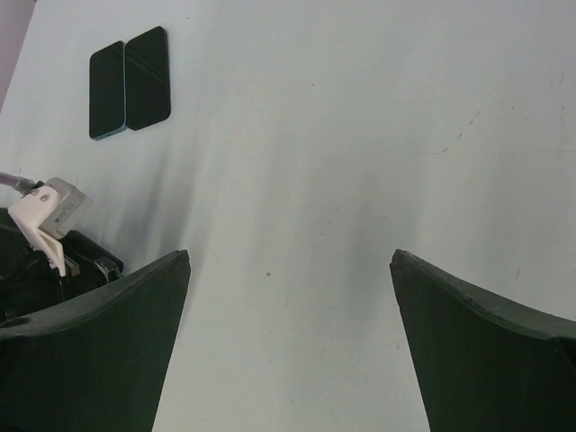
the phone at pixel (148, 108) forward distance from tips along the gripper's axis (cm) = 34.0
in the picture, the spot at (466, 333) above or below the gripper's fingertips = below
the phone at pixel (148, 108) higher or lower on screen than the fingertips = higher
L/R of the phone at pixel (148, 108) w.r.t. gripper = left
